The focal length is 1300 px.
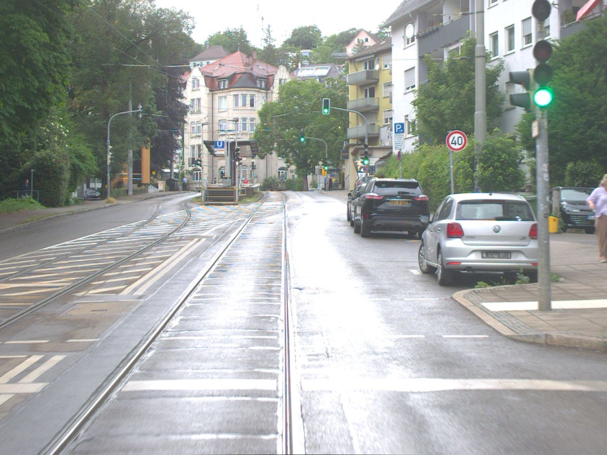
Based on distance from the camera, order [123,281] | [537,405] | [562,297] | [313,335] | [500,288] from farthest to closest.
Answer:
[123,281], [500,288], [562,297], [313,335], [537,405]

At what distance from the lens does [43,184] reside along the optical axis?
234 ft

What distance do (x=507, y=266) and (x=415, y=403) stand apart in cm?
1009

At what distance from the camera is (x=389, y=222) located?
36.1 meters

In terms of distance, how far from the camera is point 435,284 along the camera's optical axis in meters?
21.9

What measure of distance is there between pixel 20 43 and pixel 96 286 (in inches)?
1003

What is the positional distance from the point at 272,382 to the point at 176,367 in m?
1.24

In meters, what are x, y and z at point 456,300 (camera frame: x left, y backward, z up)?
(-2.20, -18.73, -1.05)

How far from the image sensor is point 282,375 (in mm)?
11601

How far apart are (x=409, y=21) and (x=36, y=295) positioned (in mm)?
60125

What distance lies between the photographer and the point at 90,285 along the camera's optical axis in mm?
22220

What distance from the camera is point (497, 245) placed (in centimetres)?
1999

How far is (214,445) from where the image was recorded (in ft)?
27.6

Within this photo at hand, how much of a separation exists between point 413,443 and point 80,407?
282 centimetres

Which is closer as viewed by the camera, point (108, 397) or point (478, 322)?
point (108, 397)

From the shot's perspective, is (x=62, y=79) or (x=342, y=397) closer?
(x=342, y=397)

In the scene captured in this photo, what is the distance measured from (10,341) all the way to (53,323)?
1725mm

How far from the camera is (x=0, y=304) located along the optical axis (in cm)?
1907

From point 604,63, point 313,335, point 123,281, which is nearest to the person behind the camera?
point 313,335

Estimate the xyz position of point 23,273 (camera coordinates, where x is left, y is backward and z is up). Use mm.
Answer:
(5453, -25319, -894)

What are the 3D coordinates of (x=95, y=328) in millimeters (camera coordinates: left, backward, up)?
(2533, -15796, -1216)

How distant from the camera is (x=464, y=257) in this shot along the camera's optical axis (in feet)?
65.7
